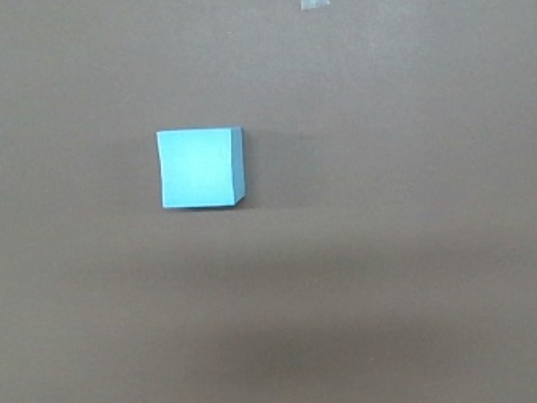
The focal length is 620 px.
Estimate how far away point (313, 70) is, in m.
0.53
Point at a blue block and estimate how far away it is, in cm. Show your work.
Location: (199, 158)
Opposite edges: (199, 130), (203, 208)
Apparent span = sqrt((203 - 199)^2 + (208 - 130)^2) = 78 px
Physical span ≈ 6.3 cm
Depth = focal length * physical span / apparent span = 620 * 6.3 / 78 = 50.1 cm
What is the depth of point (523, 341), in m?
0.57
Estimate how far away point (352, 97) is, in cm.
53.2
